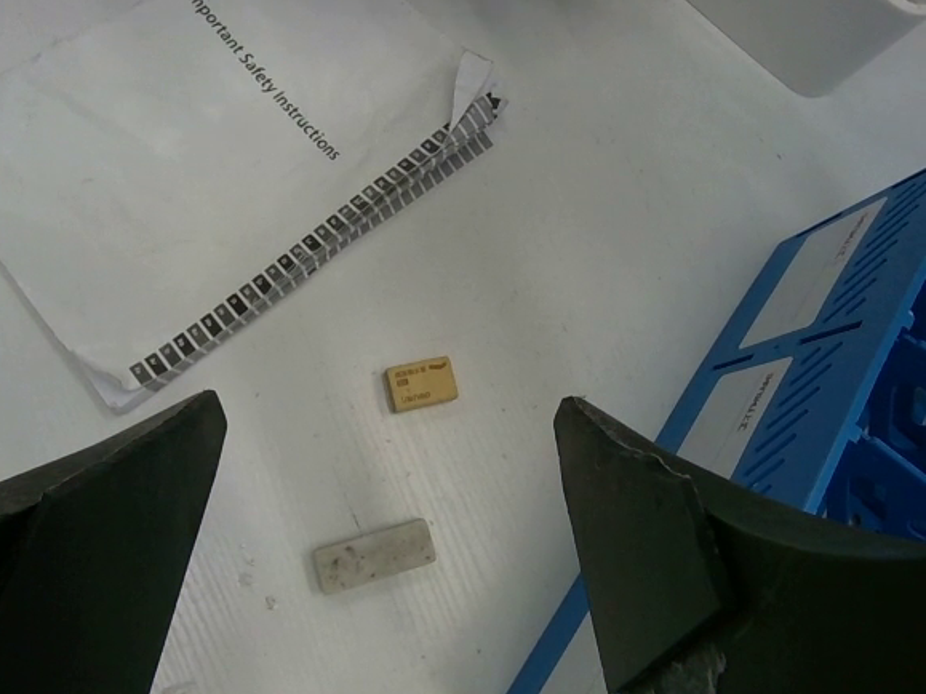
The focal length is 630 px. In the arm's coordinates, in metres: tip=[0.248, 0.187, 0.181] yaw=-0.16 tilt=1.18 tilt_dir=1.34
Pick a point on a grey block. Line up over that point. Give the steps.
Grey block: pixel (371, 554)
Spot straight below the gripper: (340, 468)
Offset right in the image ≈ 0.015 m
Offset up in the image ≈ -0.039 m
Image right, in the arm's axes = (cos(yaw), sin(yaw)) = (cos(-0.16), sin(-0.16)) = (0.987, -0.159)
Image up, in the arm's axes = (-sin(yaw), cos(yaw)) = (0.159, 0.987)
Move = offset right × image right + offset up × image up = 0.015 × (0.987, -0.159) + (-0.039) × (0.159, 0.987) = (0.009, -0.041) m
New position = tip + move = (0.248, 0.187) + (0.009, -0.041) = (0.257, 0.146) m
Length of the move = √(0.009² + (-0.041)²) = 0.042 m
Lined up before moving (within 0.02 m)? 0.042 ≥ 0.02, so no
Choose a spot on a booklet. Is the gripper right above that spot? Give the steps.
Booklet: pixel (189, 155)
Spot straight below the gripper: (340, 468)
Offset right in the image ≈ -0.086 m
Offset up in the image ≈ 0.156 m
Image right, in the arm's axes = (cos(yaw), sin(yaw)) = (cos(-0.16), sin(-0.16)) = (0.987, -0.159)
Image up, in the arm's axes = (-sin(yaw), cos(yaw)) = (0.159, 0.987)
Move = offset right × image right + offset up × image up = -0.086 × (0.987, -0.159) + 0.156 × (0.159, 0.987) = (-0.060, 0.168) m
New position = tip + move = (0.248, 0.187) + (-0.060, 0.168) = (0.188, 0.355) m
Length of the move = √((-0.060)² + 0.168²) = 0.178 m
Lined up (within 0.02 m)? 0.178 ≥ 0.02, so no
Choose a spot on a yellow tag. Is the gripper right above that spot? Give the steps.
Yellow tag: pixel (424, 384)
Spot straight below the gripper: (340, 468)
Offset right in the image ≈ 0.038 m
Offset up in the image ≈ 0.042 m
Image right, in the arm's axes = (cos(yaw), sin(yaw)) = (cos(-0.16), sin(-0.16)) = (0.987, -0.159)
Image up, in the arm's axes = (-sin(yaw), cos(yaw)) = (0.159, 0.987)
Move = offset right × image right + offset up × image up = 0.038 × (0.987, -0.159) + 0.042 × (0.159, 0.987) = (0.044, 0.035) m
New position = tip + move = (0.248, 0.187) + (0.044, 0.035) = (0.292, 0.222) m
Length of the move = √(0.044² + 0.035²) = 0.056 m
Lined up (within 0.02 m)? 0.056 ≥ 0.02, so no
